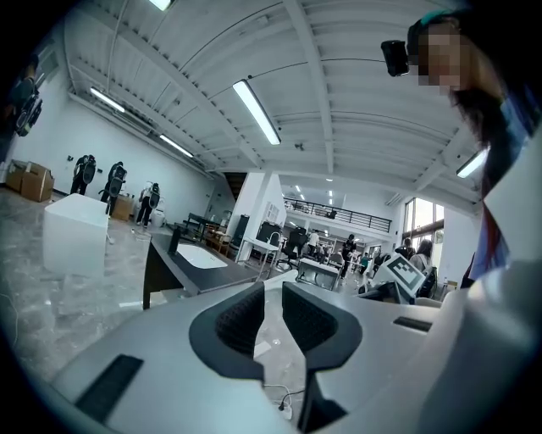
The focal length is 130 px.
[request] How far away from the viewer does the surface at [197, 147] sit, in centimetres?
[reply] Approximately 349.3 cm.
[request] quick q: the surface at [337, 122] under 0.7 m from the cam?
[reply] No
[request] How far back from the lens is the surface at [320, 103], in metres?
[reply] Looks like 1.229 m.
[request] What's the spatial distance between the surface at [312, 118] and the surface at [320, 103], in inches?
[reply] Straight line: 18.7 in.
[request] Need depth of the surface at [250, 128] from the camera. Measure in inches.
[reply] Close to 90.9 in.
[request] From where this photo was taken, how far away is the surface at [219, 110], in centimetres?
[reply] It's 193.7 cm away.
